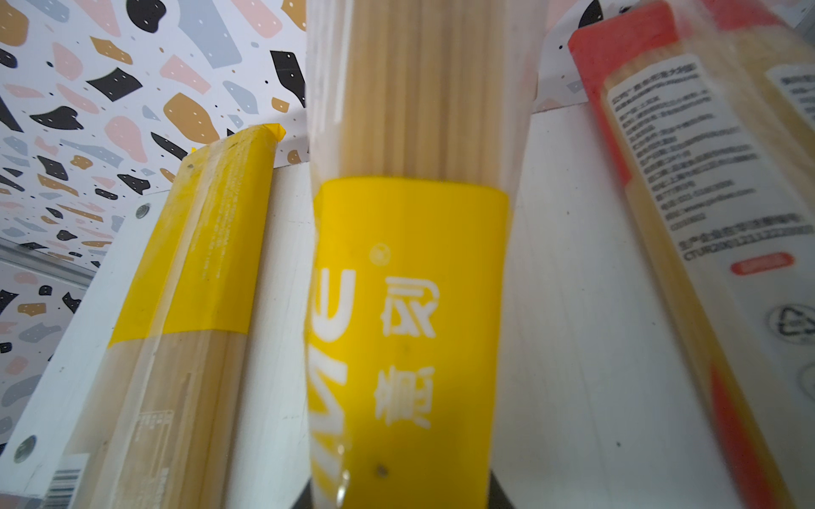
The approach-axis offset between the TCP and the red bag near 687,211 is 4.2 centimeters.
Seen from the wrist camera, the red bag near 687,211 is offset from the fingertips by 10.8 centimeters to the right.
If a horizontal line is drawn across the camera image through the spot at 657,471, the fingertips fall above it.
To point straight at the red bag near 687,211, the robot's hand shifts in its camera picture up.
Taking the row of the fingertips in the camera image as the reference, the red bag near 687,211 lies above it.
